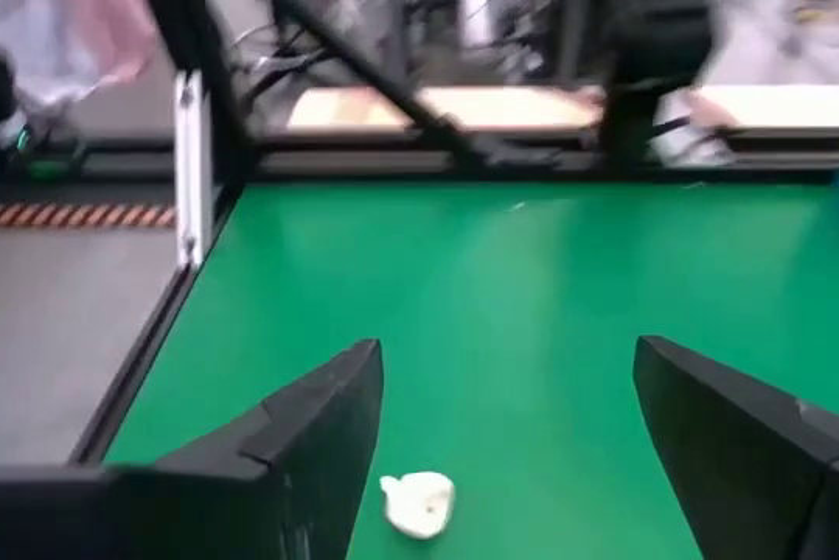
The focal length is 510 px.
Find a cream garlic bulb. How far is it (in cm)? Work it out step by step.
Pixel: (420, 503)
Edge pixels: (384, 505), (452, 505)
Apparent size = 452 − 384 = 68 px
Actual size ≈ 3.6 cm
Distance from the camera = focal length × actual size ÷ apparent size = 510 × 3.6 ÷ 68 = 27.0 cm
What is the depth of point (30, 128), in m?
0.49
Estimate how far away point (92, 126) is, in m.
0.52
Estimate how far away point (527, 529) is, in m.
0.27
